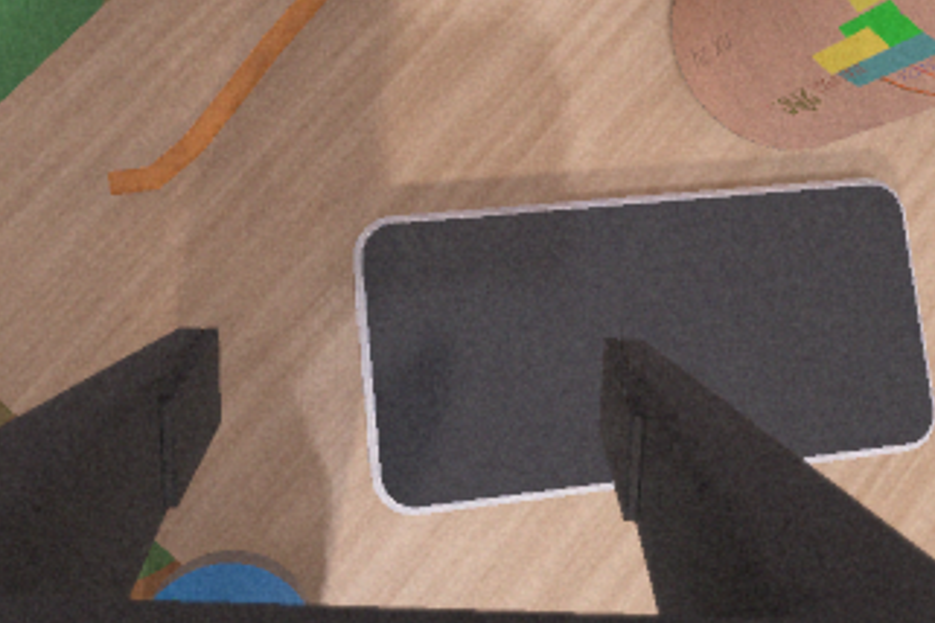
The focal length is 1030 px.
fingers-to-point (x=187, y=190) vertical offset, tool frame: Up 0.3 in
measured fingertip distance to the phone at pixel (x=656, y=269): 4.6 in
side offset from the fingertips to point (x=187, y=190): Left 2.4 in
point (x=187, y=190) offset from fingertips along pointing direction: 3.8 in
